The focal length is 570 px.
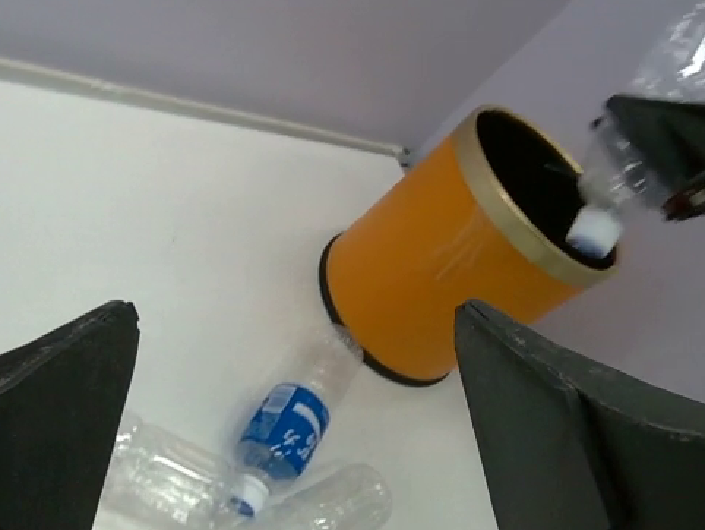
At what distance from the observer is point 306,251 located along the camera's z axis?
0.71 meters

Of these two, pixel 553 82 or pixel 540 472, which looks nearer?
pixel 540 472

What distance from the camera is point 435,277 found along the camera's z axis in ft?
1.94

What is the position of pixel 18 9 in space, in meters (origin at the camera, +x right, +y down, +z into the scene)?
(-0.347, -0.265, 0.562)

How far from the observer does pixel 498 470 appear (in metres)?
0.12

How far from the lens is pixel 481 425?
5.17 inches

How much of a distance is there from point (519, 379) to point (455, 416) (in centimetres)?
64.2

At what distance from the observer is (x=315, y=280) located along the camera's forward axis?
0.70m

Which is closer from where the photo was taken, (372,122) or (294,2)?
(294,2)

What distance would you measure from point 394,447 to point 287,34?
516 millimetres

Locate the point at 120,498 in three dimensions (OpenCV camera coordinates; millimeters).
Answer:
(-181, 182, 437)

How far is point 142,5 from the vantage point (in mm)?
609

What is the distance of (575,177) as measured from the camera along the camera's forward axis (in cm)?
68.3

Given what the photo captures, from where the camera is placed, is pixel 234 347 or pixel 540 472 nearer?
pixel 540 472

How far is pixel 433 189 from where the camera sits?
1.904 ft

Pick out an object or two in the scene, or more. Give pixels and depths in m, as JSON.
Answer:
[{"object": "blue-labelled bottle", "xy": [284, 429], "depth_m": 0.492}]

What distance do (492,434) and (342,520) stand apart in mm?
462

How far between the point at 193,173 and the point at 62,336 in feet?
1.91
